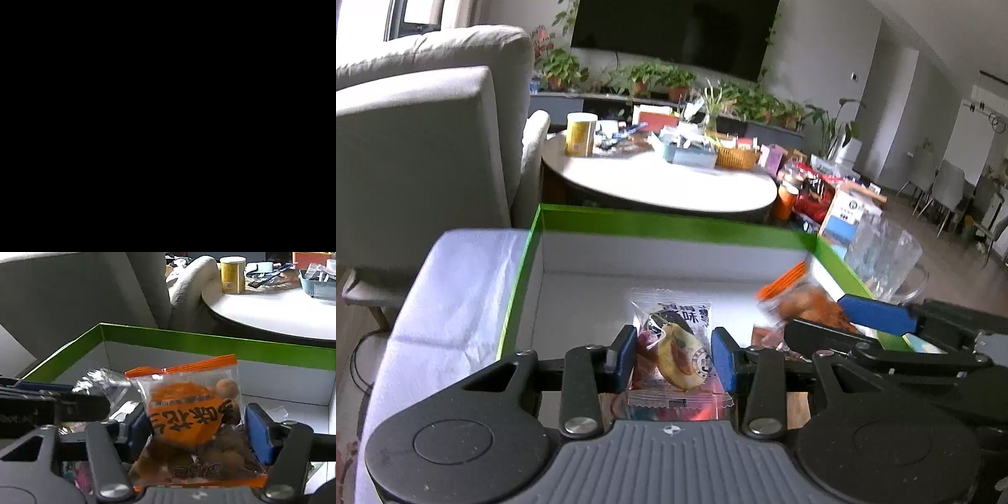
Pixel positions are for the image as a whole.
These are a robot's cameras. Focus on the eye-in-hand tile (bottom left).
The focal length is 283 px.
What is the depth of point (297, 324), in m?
0.69
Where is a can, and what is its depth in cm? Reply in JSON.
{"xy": [232, 276], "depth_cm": 91.6}
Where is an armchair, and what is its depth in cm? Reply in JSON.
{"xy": [74, 272], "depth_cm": 51.6}
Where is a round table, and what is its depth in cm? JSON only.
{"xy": [293, 317], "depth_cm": 72.9}
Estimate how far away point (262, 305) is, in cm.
82.6
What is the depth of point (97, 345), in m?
0.33
